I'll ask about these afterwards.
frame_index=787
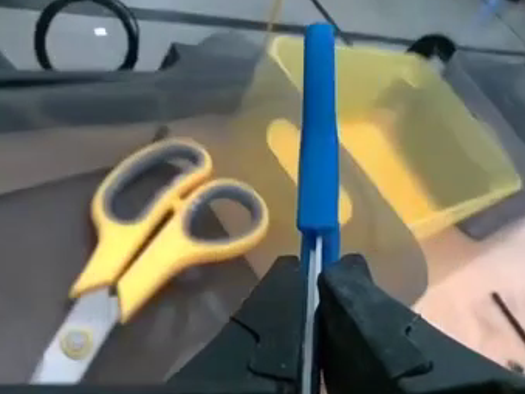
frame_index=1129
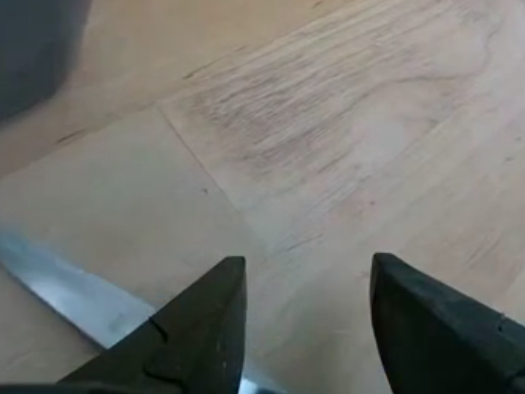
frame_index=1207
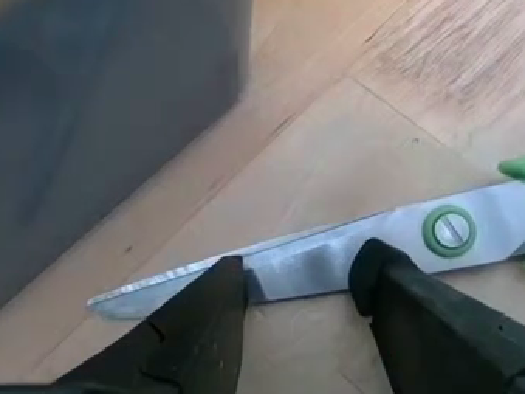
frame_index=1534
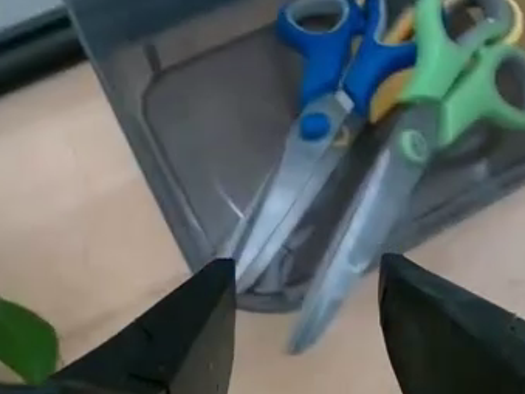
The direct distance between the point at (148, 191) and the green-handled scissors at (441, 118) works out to 0.13 metres.
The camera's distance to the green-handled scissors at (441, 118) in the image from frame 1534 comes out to 0.16 metres.
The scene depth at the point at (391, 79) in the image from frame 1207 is 0.13 metres.
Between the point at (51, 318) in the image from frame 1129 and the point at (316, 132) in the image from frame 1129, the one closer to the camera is the point at (51, 318) in the image from frame 1129.
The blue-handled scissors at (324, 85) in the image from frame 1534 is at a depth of 0.18 metres.
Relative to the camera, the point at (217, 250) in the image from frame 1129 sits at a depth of 0.13 metres.
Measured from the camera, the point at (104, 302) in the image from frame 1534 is 0.20 metres away.
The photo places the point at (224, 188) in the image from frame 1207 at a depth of 0.12 metres.
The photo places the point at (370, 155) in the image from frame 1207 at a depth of 0.12 metres.
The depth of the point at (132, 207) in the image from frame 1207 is 0.12 metres.
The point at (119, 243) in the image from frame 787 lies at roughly 0.20 metres from the camera.
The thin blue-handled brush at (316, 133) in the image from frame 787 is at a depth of 0.13 metres.
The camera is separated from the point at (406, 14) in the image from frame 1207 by 0.13 metres.
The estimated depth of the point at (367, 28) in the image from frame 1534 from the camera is 0.20 metres.
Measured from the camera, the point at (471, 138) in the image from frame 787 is 0.37 metres away.
